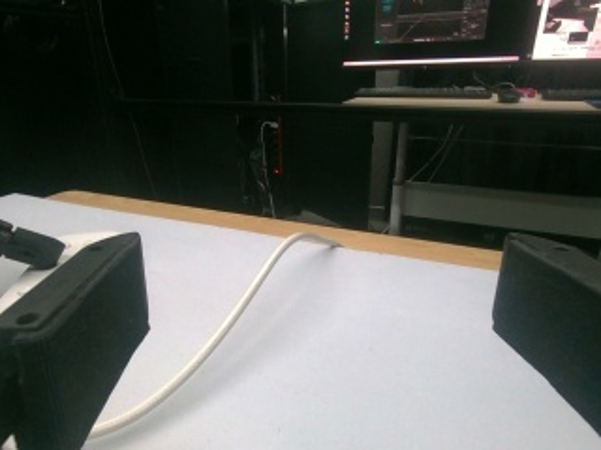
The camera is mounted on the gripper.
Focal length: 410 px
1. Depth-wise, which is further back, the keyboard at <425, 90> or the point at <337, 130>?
The point at <337, 130> sits farther back.
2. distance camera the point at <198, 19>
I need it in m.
1.476 m or so.
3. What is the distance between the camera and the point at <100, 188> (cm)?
It's about 145.3 cm away.
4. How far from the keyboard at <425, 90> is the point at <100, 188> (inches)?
Around 48.5 in, point to point.
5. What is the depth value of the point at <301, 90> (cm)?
Looks like 213.6 cm.
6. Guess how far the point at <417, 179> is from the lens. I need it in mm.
Approximately 2187 mm.
